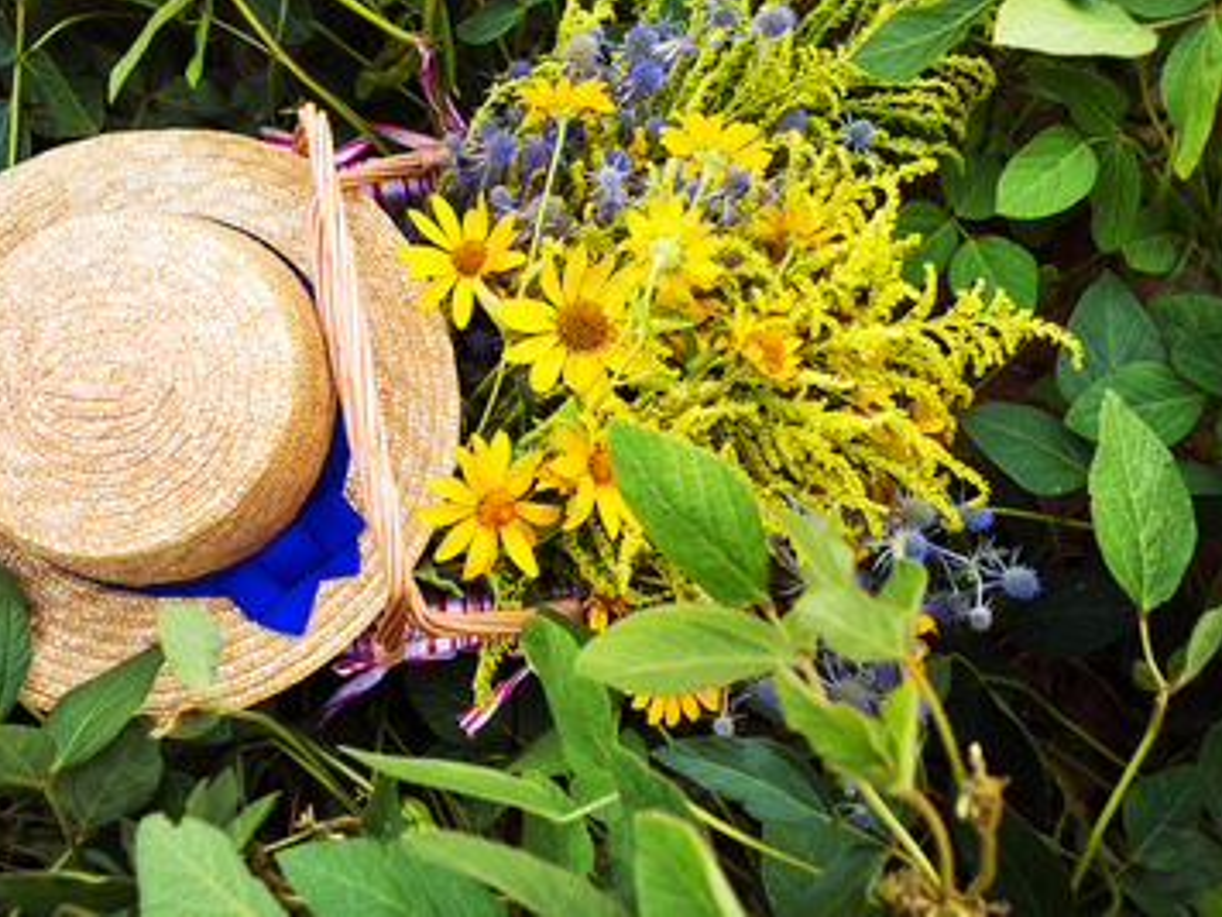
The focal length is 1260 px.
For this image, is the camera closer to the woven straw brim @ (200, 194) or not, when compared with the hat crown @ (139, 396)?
no

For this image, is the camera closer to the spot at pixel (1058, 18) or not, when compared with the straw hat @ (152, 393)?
yes

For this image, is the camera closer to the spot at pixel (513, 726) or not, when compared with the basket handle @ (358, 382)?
no

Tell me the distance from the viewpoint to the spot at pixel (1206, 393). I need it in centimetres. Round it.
64 centimetres

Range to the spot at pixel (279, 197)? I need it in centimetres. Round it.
73 centimetres

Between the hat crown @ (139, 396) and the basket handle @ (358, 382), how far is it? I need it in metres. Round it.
0.11 metres

